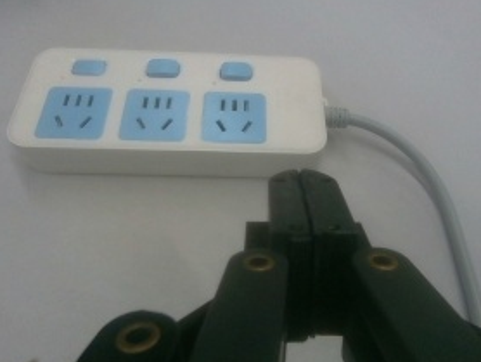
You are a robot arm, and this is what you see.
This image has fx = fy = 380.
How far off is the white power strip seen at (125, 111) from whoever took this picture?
20.1cm
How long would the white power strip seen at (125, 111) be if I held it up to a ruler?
16.5cm
